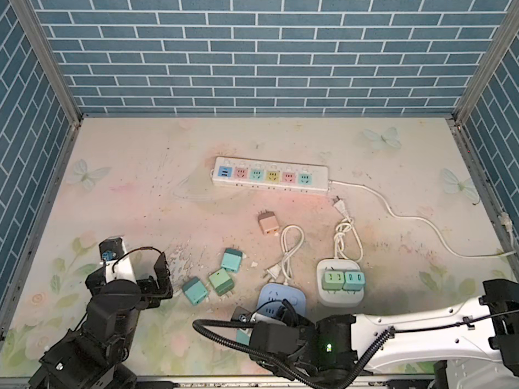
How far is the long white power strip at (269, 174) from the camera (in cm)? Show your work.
Opposite edges: (210, 170), (328, 179)
Real size ≈ 31.0 cm
Size in the image = √((328 - 210)² + (179 - 170)²) = 118 px
Focal length ≈ 400 px
Depth = focal length · real size / size in the image = 400 · 31.0 / 118 = 105.1 cm
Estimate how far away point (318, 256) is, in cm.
94.6
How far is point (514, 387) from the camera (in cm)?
53.0
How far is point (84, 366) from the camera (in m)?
0.55
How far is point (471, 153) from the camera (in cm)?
121.3
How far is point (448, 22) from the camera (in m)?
1.03
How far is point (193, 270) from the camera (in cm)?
92.7
